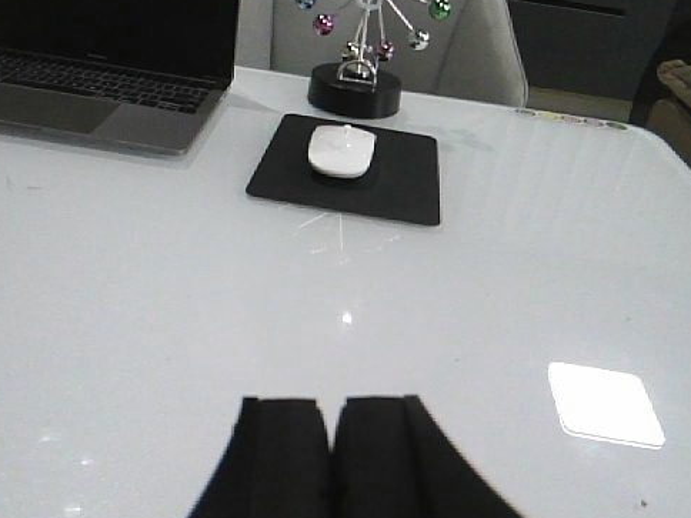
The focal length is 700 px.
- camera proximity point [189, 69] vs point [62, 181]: point [62, 181]
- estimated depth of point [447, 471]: 9.2 centimetres
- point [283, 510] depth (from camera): 8.5 centimetres
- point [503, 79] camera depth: 92.4 centimetres
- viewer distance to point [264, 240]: 51.7 centimetres
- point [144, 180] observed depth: 57.0 centimetres
